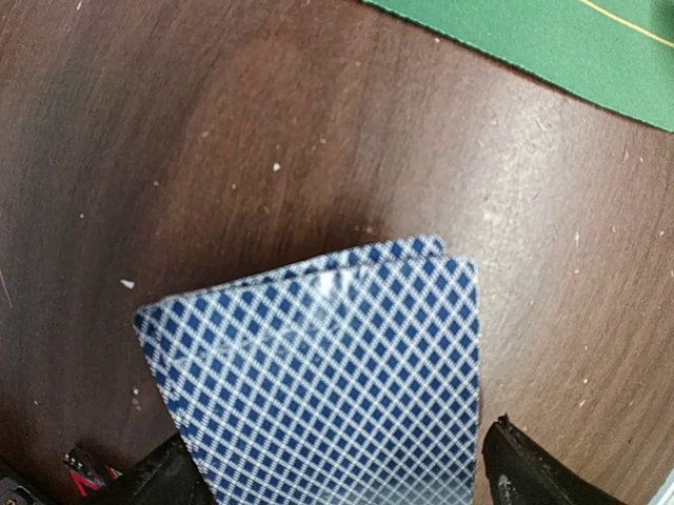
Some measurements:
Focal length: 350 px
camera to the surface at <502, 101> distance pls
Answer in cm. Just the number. 8.3
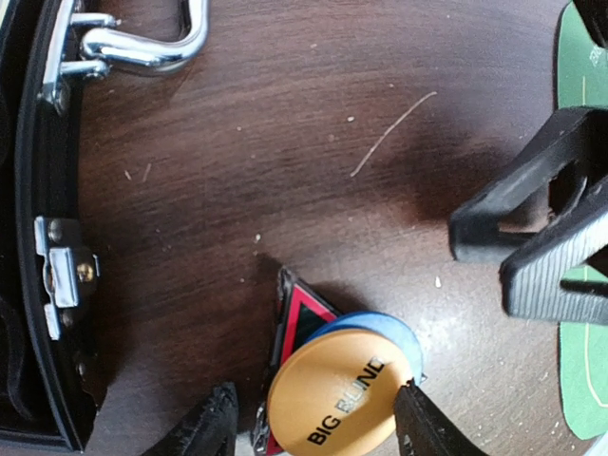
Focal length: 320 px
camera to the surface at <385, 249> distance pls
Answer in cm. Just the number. 11.0
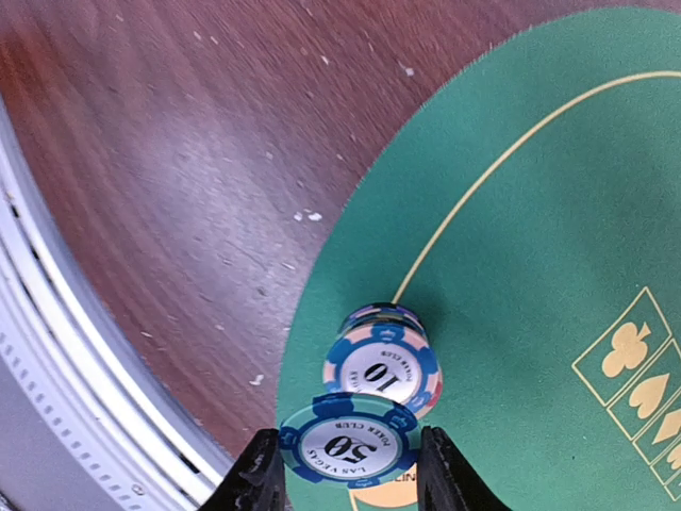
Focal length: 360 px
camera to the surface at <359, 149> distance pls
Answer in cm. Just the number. 14.0
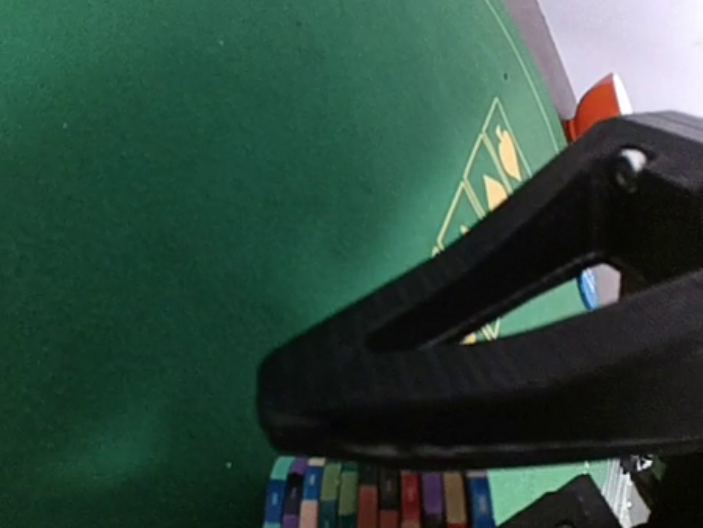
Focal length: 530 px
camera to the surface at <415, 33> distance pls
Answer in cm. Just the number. 21.7
